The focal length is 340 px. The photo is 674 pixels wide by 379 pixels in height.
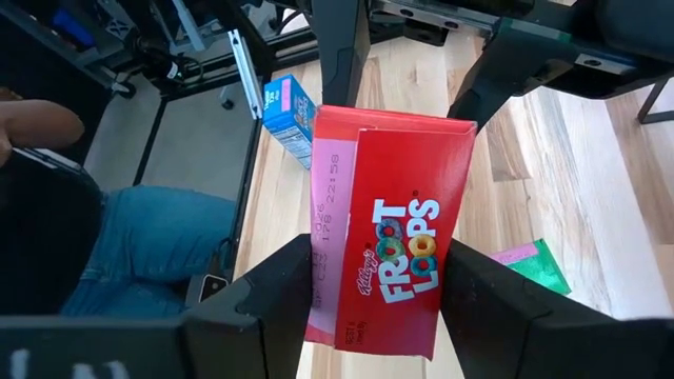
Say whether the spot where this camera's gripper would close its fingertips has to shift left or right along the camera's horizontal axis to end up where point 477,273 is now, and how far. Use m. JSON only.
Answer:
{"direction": "right", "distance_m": 0.020}

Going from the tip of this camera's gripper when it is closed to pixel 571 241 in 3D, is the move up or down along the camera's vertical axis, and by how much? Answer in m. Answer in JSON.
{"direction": "down", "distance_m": 0.033}

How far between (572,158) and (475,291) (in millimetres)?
395

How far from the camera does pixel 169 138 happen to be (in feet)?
7.39

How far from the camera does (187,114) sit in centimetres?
227.9

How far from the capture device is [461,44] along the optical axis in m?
0.52

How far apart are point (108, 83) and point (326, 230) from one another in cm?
331.4

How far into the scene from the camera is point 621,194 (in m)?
0.35

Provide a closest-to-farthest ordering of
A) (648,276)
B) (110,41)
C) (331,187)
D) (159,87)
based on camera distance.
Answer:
(331,187) → (648,276) → (110,41) → (159,87)

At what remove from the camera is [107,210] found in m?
0.73

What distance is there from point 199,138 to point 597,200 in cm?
213.6

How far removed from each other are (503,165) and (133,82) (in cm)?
318.9

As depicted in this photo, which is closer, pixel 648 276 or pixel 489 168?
pixel 648 276

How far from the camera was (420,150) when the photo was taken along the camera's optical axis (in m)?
0.08

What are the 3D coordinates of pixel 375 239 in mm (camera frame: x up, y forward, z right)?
(-12, 87, 9)

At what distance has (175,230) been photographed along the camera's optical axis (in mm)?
709

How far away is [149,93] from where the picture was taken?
2611mm

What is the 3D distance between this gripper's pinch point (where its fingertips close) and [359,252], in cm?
2.1

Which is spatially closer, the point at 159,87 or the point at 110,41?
the point at 110,41

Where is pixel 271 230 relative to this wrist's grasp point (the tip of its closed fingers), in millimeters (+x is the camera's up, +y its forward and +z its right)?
(-38, 402, -116)

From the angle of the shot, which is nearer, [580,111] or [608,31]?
[608,31]

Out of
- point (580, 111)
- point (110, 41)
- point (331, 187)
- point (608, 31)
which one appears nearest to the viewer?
point (331, 187)

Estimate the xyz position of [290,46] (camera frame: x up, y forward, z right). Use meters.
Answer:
(0.286, 0.666, -0.101)

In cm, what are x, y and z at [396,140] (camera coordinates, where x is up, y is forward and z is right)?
(1.2, 7.9, 1.3)

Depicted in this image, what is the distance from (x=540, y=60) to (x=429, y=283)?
9.5 cm

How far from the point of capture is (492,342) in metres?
0.07

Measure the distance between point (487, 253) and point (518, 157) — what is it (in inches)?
4.96
